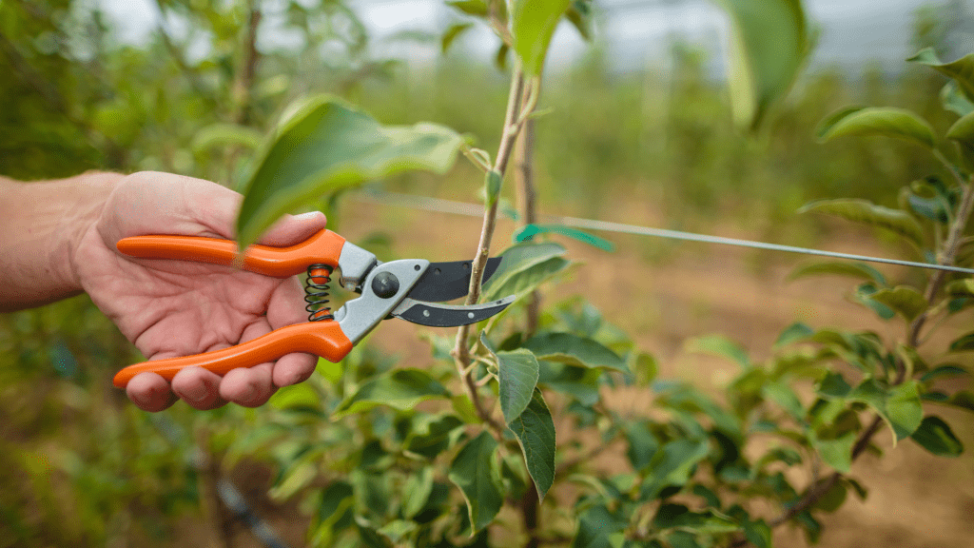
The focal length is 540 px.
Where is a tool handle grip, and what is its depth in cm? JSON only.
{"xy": [253, 351], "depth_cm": 27.2}
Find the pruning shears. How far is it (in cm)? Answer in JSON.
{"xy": [321, 326], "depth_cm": 27.3}
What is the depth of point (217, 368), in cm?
27.0
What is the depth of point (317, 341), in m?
0.272
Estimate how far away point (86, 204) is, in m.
0.329
